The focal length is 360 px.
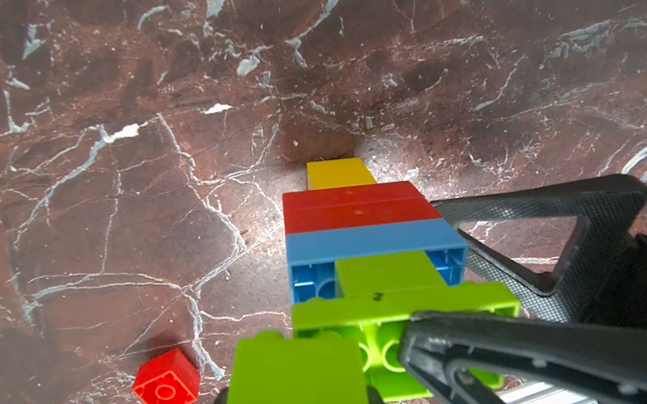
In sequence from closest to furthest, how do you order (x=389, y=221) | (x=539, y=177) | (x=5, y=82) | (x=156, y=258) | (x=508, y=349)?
1. (x=508, y=349)
2. (x=389, y=221)
3. (x=5, y=82)
4. (x=156, y=258)
5. (x=539, y=177)

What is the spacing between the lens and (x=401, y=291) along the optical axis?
10.9 cm

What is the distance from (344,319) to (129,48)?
0.17 meters

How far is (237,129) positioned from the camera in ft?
0.66

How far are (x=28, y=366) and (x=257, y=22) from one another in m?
0.27

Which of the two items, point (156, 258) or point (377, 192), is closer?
point (377, 192)

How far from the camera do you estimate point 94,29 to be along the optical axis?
0.17 metres

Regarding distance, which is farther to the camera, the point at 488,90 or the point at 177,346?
the point at 177,346

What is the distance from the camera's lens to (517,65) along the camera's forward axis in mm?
213

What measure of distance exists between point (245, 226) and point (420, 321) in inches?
5.79

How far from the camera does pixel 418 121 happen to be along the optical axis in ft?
0.71

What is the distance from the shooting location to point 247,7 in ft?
0.58

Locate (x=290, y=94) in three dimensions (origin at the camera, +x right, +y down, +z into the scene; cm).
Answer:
(-1.9, -5.6, 19.8)

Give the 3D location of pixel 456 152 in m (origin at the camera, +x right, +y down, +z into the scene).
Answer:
(0.081, -0.029, 0.229)

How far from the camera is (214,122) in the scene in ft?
0.65

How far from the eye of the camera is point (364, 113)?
0.21 meters

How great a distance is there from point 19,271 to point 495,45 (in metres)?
0.31

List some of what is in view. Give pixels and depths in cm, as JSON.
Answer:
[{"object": "lime-green brick", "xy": [298, 378], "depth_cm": 8.4}]
